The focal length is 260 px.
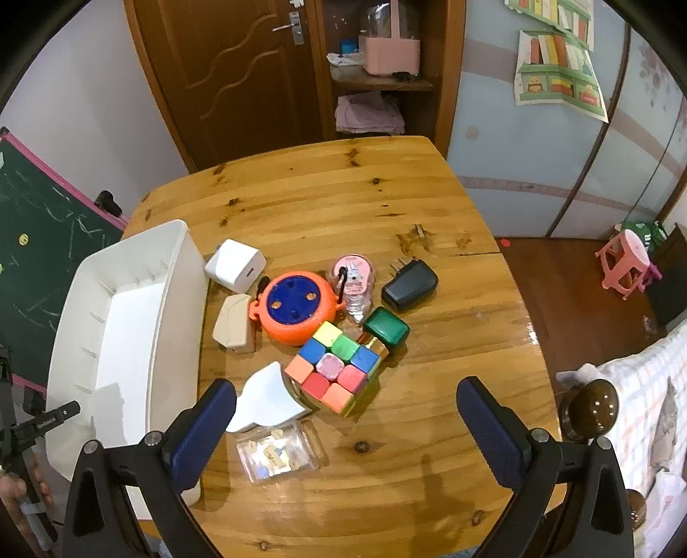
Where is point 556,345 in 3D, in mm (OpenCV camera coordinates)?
(920, 190, 893)

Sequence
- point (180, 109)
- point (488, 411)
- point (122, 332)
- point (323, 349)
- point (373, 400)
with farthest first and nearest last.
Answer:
point (180, 109) > point (122, 332) > point (373, 400) > point (323, 349) > point (488, 411)

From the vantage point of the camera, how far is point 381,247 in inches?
12.40

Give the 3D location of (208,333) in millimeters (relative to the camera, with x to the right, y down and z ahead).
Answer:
(-160, 35, 275)

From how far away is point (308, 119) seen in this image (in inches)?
44.59

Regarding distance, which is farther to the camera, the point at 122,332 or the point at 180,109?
the point at 180,109

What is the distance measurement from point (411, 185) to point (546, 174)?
900 mm

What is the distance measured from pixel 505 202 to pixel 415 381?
41.42 inches

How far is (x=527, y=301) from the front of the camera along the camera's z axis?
1001 mm

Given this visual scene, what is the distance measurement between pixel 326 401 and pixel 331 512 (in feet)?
0.381

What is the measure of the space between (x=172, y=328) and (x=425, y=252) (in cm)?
28.9

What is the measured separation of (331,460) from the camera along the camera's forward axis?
0.207m

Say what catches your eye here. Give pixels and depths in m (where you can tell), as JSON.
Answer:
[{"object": "chalkboard", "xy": [39, 241]}, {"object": "brown door", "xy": [241, 77]}, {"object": "whole round-cornered wooden table", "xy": [344, 206], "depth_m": 0.356}, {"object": "bin", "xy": [129, 326], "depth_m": 0.285}]

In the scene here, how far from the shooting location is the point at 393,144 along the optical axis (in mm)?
440

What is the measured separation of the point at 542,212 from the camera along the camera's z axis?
0.968 m

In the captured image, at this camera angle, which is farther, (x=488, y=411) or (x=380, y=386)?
(x=380, y=386)

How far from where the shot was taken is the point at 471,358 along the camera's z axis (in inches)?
9.51

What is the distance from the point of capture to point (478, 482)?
182 millimetres
